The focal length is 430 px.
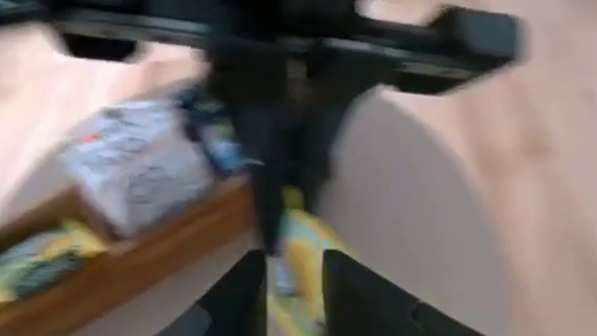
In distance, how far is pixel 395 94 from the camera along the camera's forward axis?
36.1 cm

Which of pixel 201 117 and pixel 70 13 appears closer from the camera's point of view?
pixel 70 13

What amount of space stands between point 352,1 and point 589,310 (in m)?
0.212

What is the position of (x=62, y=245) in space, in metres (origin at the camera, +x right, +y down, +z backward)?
(-0.146, 0.048, -0.250)

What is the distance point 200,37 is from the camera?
156 mm

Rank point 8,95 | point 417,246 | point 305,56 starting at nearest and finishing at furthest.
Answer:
point 305,56, point 417,246, point 8,95

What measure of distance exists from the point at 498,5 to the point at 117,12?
1.237 feet

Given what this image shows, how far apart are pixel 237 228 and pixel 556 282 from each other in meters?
0.194

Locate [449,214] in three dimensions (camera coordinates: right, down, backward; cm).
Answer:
(9.8, 3.1, -28.8)

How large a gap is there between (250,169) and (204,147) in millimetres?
123

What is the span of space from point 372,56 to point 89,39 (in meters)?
0.111

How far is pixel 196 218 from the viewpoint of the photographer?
261 millimetres

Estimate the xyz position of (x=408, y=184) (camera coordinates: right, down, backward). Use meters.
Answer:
(0.075, 0.012, -0.306)

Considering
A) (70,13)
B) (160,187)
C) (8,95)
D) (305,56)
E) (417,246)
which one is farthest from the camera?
(8,95)

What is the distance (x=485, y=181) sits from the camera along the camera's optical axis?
302 millimetres

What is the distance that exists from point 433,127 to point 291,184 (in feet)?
0.672

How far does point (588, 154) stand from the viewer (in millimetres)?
307

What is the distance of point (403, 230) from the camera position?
0.284m

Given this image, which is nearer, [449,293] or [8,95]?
[449,293]

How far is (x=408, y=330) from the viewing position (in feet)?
0.216

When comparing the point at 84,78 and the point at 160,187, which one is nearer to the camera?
the point at 160,187

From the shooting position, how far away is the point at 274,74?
15.3cm

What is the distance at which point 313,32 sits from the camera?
0.165 metres
